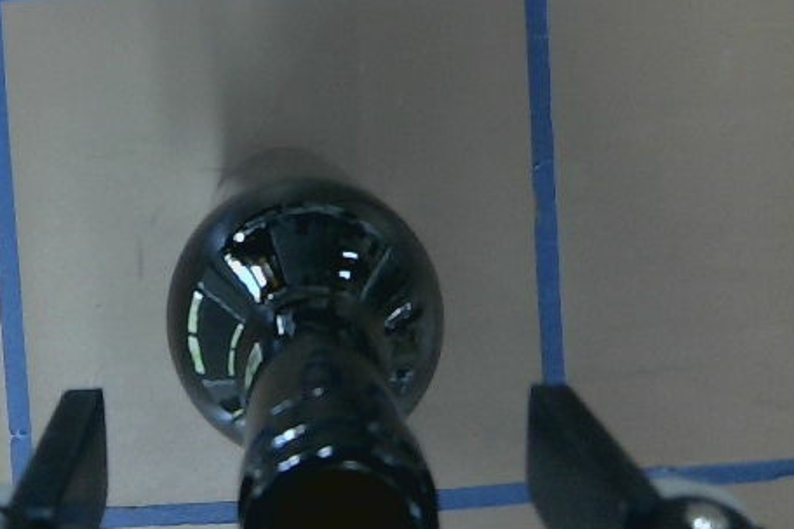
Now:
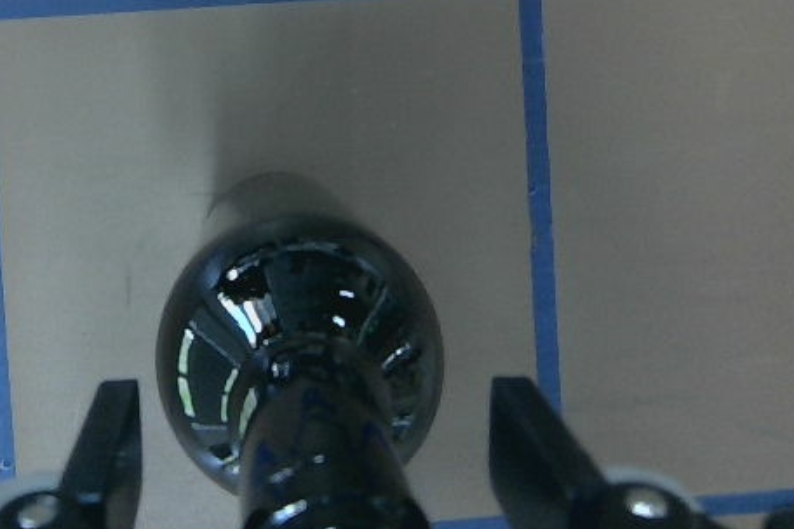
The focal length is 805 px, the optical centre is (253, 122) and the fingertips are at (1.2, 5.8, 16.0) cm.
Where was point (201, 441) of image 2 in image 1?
[211, 396]
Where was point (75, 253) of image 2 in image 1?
[89, 227]
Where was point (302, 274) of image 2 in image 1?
[306, 234]
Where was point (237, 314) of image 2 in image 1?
[243, 273]
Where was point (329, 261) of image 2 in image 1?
[334, 224]
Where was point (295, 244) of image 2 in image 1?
[300, 208]
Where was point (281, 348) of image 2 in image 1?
[284, 302]
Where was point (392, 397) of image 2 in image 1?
[393, 354]
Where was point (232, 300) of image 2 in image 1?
[239, 260]
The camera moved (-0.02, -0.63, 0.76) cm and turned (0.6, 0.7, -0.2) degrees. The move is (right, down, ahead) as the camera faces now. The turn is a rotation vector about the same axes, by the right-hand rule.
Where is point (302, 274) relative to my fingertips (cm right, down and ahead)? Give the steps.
In image 1: (306, 234)
Lens distortion: small
With the camera's turn undone = (306, 234) rotated by (-0.6, -0.7, 0.2) degrees = (296, 243)
Shift in y = 243 - 274 = -31 px
Pixels from centre = 243 - 122 = 121 px
Depth = (focal length * move down - pixels from centre * move ahead) / shift = (805 * (-0.63) - 121 * 0.76) / (-31) = (-507.15 - 91.96) / (-31) = -599.11 / (-31) = 19.3 cm
Right of the camera = (x - centre x) * depth / focal length = (302 - 253) * 19.3 / 805 = 1.2 cm
Down from the camera = (y - centre y) * depth / focal length = (274 - 122) * 19.3 / 805 = 3.6 cm
Offset = (right, down, depth) - fingertips = (1.2, 3.6, 19.3) - (1.2, 5.8, 16.0) = (0.0, -2.2, 3.3) cm
Is that point where the fingertips would close? no
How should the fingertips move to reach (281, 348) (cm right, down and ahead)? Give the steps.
In image 1: (284, 302)
Lens distortion: small
With the camera's turn undone = (284, 302) rotated by (-0.6, -0.7, 0.2) degrees = (274, 311)
Shift in y = 311 - 348 = -37 px
Pixels from centre = 311 - 122 = 189 px
Depth = (focal length * move down - pixels from centre * move ahead) / shift = (805 * (-0.63) - 189 * 0.76) / (-37) = (-507.15 - 143.64) / (-37) = -650.79 / (-37) = 17.6 cm
Right of the camera = (x - centre x) * depth / focal length = (281 - 253) * 17.6 / 805 = 0.6 cm
Down from the camera = (y - centre y) * depth / focal length = (348 - 122) * 17.6 / 805 = 4.9 cm
Offset = (right, down, depth) - fingertips = (0.6, 4.9, 17.6) - (1.2, 5.8, 16.0) = (-0.6, -0.9, 1.6) cm
Is that point where the fingertips would close? no
